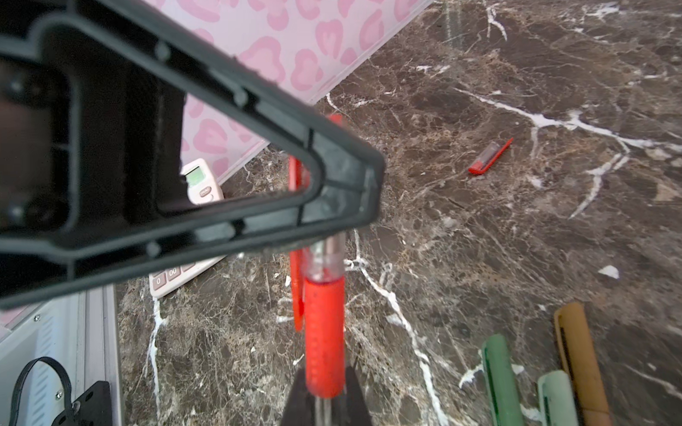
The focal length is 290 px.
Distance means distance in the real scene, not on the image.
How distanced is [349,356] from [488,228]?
6.23 inches

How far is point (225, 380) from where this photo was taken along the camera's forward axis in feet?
0.915

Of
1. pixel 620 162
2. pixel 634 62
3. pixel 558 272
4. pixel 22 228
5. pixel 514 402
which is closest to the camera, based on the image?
pixel 22 228

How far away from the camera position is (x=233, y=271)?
1.107 ft

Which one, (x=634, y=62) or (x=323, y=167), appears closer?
(x=323, y=167)

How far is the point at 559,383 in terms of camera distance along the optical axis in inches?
7.74

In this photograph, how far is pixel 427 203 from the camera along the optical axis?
0.296 metres

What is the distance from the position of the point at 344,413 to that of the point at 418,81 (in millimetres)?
385

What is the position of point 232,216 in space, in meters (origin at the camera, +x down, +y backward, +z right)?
(0.000, -0.060, -0.023)

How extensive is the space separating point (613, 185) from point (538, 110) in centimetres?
9.5

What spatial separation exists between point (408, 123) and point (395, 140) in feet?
0.091

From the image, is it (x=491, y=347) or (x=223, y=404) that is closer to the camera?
(x=491, y=347)

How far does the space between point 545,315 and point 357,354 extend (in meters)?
0.143

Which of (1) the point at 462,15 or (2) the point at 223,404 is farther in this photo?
(1) the point at 462,15

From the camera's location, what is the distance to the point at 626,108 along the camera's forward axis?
0.903 ft

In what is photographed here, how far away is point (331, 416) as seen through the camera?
76 millimetres

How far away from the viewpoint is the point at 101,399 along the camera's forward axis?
303 millimetres

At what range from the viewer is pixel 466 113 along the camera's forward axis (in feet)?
1.088

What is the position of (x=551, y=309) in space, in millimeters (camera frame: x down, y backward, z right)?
(64, -225, 151)

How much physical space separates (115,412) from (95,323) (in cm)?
12.9

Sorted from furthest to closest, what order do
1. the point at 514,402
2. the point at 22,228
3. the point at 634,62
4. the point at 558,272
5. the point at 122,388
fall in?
the point at 122,388
the point at 634,62
the point at 558,272
the point at 514,402
the point at 22,228

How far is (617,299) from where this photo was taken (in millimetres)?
216

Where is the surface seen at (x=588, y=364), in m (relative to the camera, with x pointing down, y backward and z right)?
(0.086, -0.196, 0.152)
